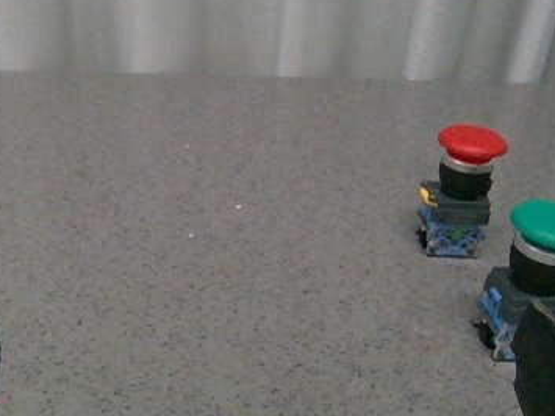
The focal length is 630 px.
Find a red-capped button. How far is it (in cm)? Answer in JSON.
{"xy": [476, 144], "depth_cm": 35.1}
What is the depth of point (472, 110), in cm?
61.1
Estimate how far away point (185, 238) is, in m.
0.402
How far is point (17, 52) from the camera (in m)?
0.689
